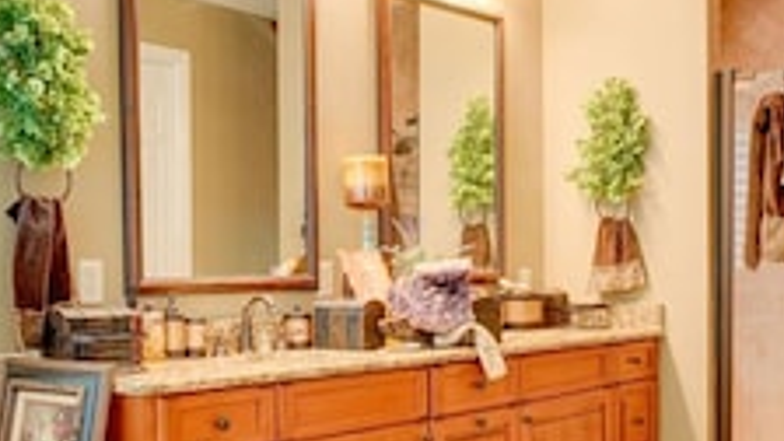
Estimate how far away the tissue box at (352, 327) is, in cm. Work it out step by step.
Edge pixels: (311, 316), (385, 316)
True span: about 23.2 cm
Apparent span = 385 - 311 = 74 px
Focal length: about 1010 px
Distance = focal length * true span / apparent span = 1010 * 23.2 / 74 = 316.6 cm
